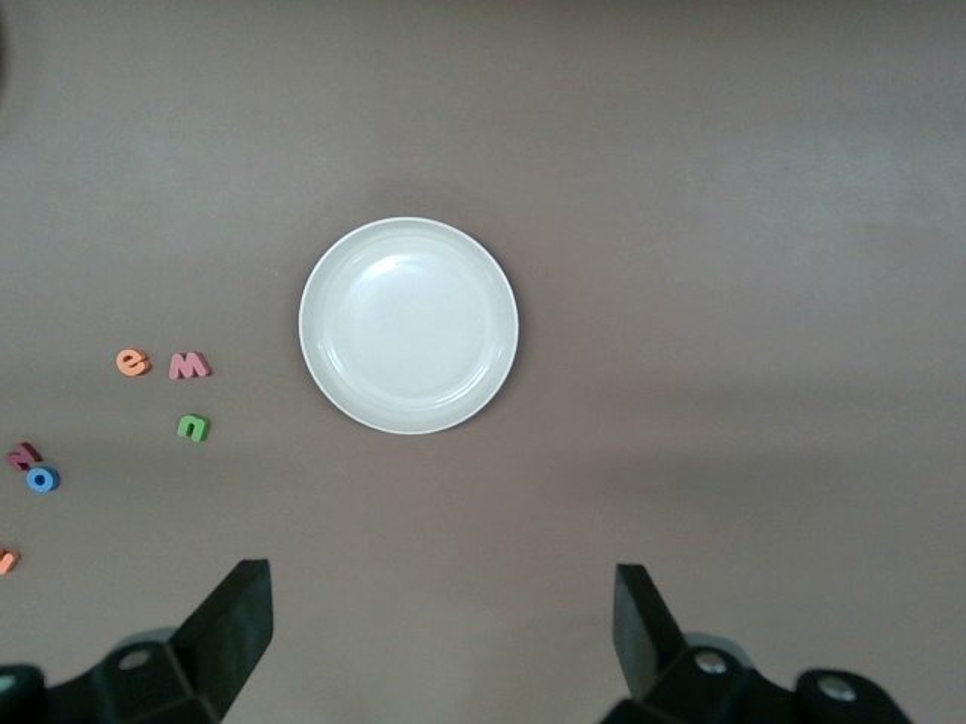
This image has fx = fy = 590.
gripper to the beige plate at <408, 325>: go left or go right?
Relative to my fingers, the beige plate at <408, 325> is on my left.
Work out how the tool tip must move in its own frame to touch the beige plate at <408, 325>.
The hand-frame displacement from the fingertips to the beige plate at <408, 325> is 0.059 metres left, 0.051 metres up and 0.395 metres forward.
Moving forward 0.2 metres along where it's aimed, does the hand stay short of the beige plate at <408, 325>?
Yes
